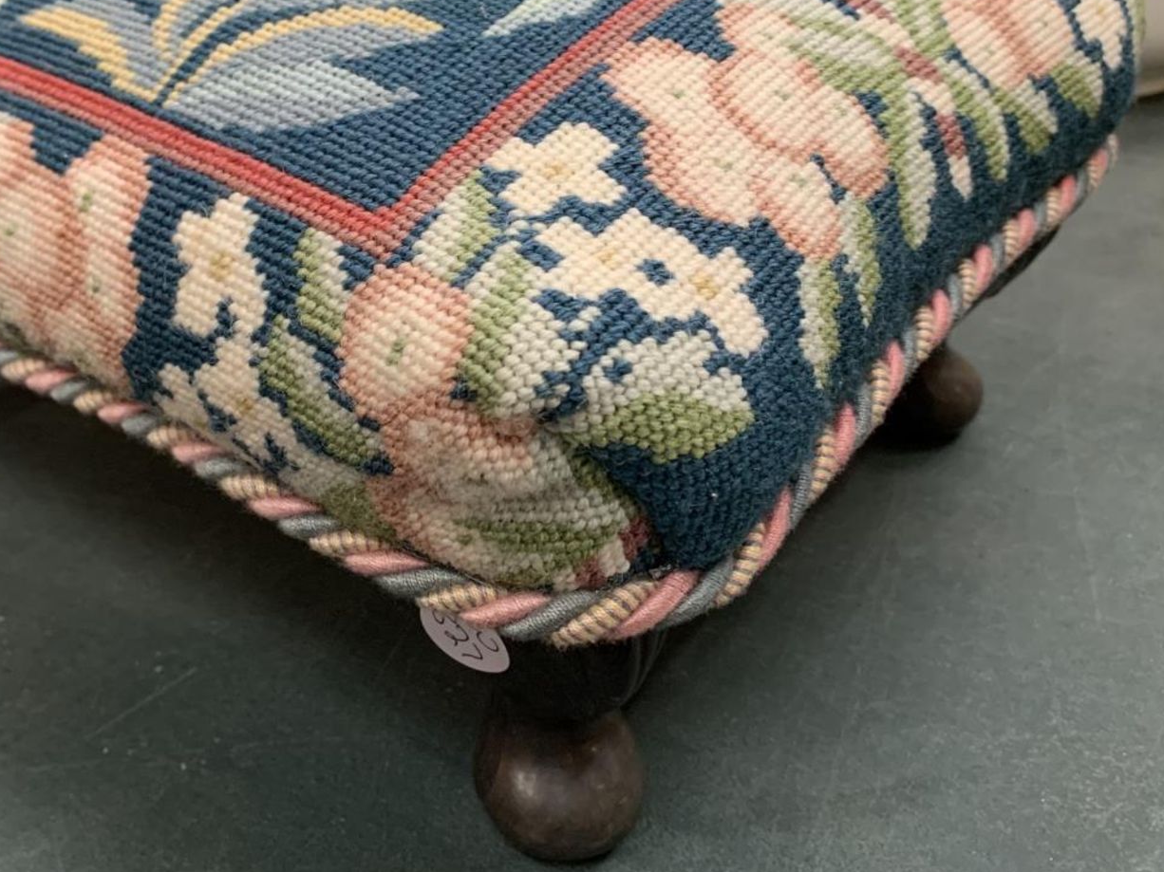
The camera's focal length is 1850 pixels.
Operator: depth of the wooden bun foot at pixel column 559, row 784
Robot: 47.0 centimetres
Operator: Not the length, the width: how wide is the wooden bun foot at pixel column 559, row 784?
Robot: 4.4 centimetres
